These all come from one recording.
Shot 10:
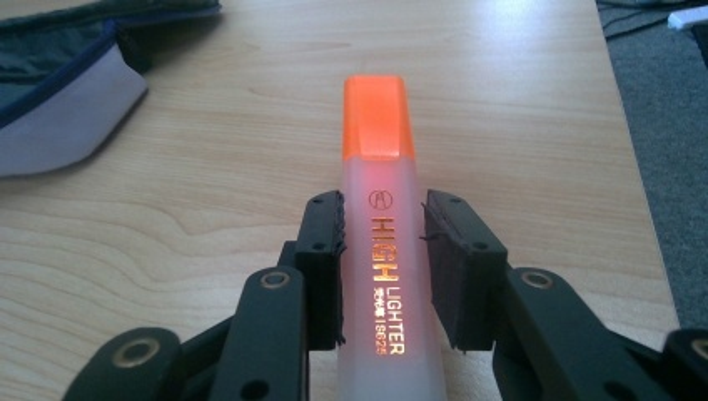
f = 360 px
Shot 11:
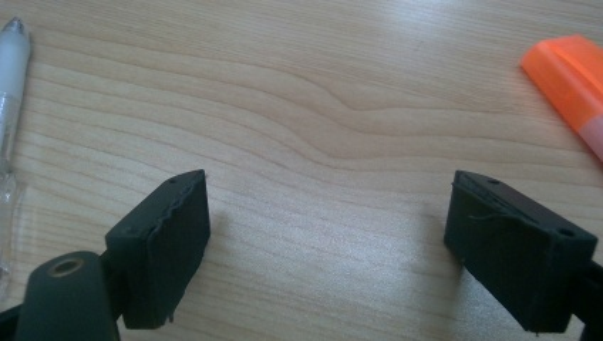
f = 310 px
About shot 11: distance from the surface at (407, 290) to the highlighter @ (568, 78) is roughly 4 in
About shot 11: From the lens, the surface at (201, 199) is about 3 in away.
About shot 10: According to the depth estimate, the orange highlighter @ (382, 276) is 3 in from the camera.
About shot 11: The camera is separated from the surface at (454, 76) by 5 in.
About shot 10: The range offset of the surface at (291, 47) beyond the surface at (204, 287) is 4 in.
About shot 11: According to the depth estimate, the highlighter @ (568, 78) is 5 in from the camera.
